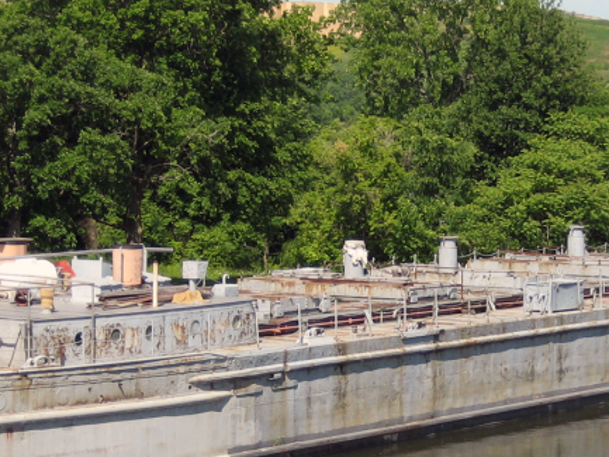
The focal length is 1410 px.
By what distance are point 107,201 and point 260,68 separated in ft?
40.1

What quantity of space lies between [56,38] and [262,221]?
11.7m

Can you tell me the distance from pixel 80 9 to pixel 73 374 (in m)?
27.9

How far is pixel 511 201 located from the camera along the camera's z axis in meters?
63.8

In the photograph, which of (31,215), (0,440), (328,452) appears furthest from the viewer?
(31,215)

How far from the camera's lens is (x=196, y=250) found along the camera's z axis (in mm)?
53095

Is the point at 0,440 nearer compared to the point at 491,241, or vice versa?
the point at 0,440

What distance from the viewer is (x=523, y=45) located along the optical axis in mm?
72200

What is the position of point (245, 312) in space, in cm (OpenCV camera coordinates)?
(-141, 201, 3379)

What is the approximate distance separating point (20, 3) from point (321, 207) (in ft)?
48.0

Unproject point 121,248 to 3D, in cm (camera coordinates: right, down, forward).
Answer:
(-470, 50, 3646)

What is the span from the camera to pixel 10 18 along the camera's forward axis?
49.9 metres

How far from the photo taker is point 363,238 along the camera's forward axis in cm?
5968

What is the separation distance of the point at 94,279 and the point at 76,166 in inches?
538

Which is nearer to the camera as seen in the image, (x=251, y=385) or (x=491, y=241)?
(x=251, y=385)

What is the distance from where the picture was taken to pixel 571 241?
175 feet

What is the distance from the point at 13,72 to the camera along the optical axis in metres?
48.8

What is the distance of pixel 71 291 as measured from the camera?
3417 cm

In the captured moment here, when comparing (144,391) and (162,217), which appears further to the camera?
(162,217)

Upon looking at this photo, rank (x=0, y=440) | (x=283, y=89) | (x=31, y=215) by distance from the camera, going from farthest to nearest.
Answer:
(x=283, y=89) → (x=31, y=215) → (x=0, y=440)

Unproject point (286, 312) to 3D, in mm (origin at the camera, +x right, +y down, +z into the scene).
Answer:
(-481, 2232, 37491)

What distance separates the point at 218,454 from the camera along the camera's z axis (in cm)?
3207

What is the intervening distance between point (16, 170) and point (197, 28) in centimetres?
958
